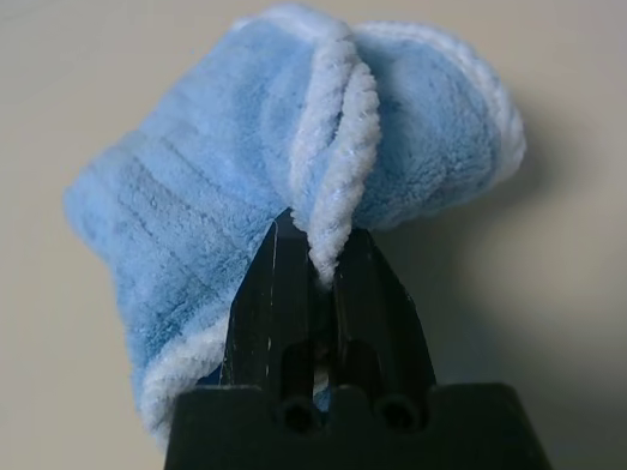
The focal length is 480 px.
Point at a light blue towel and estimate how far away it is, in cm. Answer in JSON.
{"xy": [375, 125], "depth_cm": 10.4}
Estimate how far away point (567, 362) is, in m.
0.116
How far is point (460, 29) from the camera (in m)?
0.192
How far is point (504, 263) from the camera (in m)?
0.136
